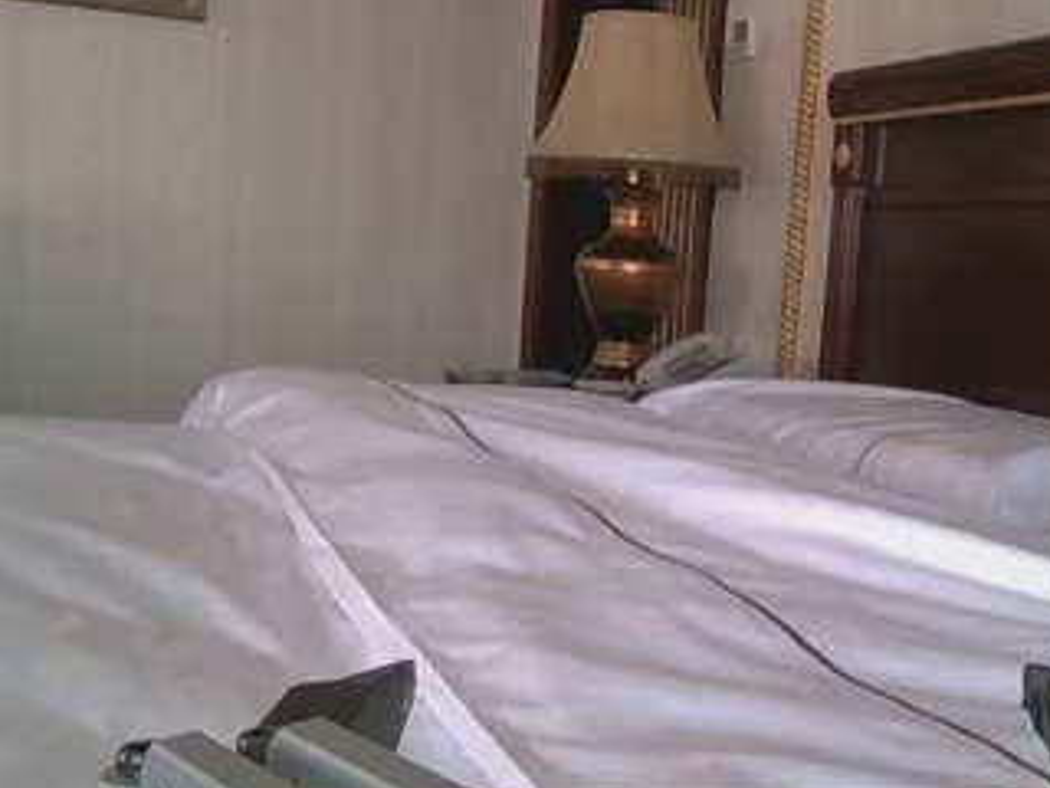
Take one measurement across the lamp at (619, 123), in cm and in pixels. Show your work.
Actual span ≈ 59.3 cm
Edge pixels: (591, 15), (669, 306)
Apparent span = √((669 - 591)² + (306 - 15)²) = 301 px
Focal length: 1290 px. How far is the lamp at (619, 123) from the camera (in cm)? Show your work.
Distance = focal length · actual span / apparent span = 1290 · 59.3 / 301 = 254.1 cm
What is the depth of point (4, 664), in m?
0.682
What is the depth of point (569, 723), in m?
0.581
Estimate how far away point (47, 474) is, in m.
1.128
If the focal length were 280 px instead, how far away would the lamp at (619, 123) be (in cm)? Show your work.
Distance = focal length · actual span / apparent span = 280 · 59.3 / 301 = 55.2 cm
